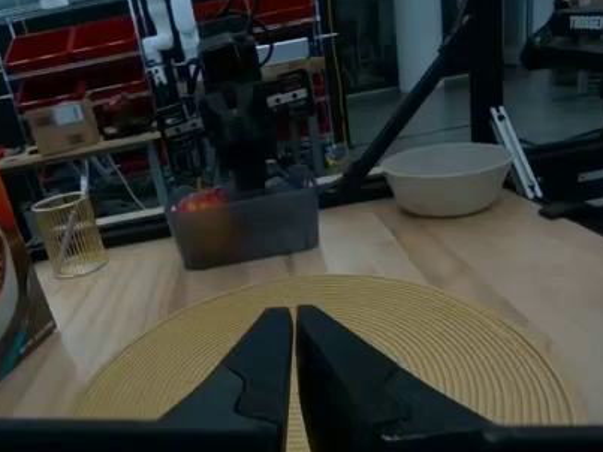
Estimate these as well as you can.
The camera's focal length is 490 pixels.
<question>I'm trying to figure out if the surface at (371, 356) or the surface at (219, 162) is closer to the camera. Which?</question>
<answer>The surface at (371, 356) is the nearer one.</answer>
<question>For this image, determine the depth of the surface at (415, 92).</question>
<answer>Looks like 75.0 cm.</answer>
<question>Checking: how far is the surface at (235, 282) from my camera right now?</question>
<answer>I'd say 56.4 cm.</answer>
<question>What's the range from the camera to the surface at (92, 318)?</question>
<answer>It's 52.7 cm away.</answer>
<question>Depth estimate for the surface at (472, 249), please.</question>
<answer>I'd say 56.4 cm.</answer>
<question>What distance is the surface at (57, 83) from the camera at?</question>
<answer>438.8 cm.</answer>
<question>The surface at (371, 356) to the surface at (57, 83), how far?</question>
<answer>Around 507.1 cm, point to point.</answer>
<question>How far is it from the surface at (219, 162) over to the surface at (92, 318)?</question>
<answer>Looks like 24.1 cm.</answer>
